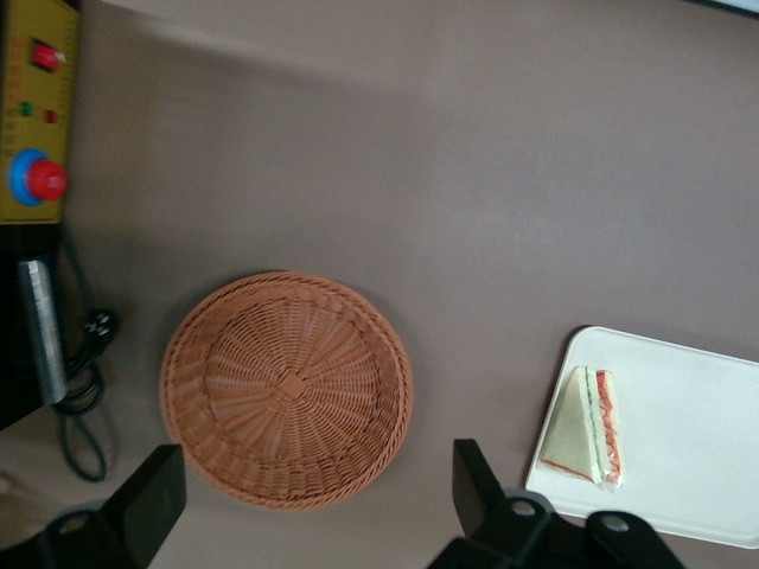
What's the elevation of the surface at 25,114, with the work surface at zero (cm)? Its height is 8.4 centimeters.
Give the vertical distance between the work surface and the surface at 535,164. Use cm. Its height is 0.0 centimeters.
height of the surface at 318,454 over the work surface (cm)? Its height is 1.9 centimeters.
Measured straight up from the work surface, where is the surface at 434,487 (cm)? It's 0.0 centimeters up.
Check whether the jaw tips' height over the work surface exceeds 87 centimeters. nope
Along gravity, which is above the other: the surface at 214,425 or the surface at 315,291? The surface at 315,291 is higher.
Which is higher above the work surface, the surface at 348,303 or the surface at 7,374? It's the surface at 7,374.
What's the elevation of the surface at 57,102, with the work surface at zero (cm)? Its height is 4.2 centimeters.
